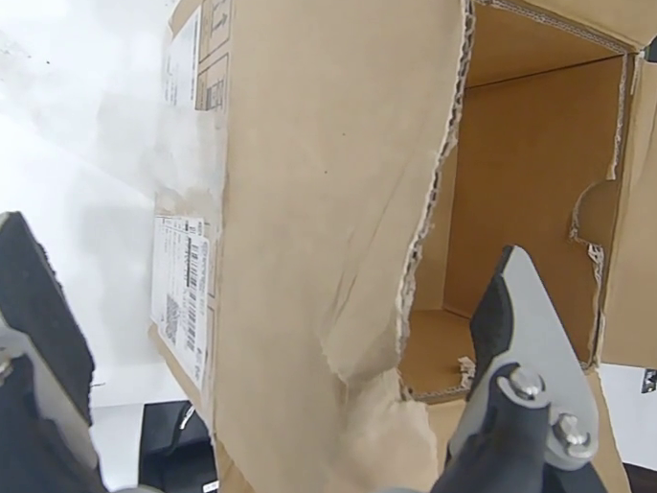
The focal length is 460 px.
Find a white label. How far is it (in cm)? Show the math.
Pixel: (183, 253)
Edges: (177, 361), (183, 218)
Span in the image = √((183 - 177)² + (361 - 218)²) = 143 px
True span ≈ 8.1 cm
Depth = focal length · true span / span in the image = 460 · 8.1 / 143 = 26.1 cm
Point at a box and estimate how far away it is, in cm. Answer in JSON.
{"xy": [408, 77], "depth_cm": 9.9}
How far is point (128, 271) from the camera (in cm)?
34.0
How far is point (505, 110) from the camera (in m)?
0.420
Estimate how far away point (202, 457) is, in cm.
78.5
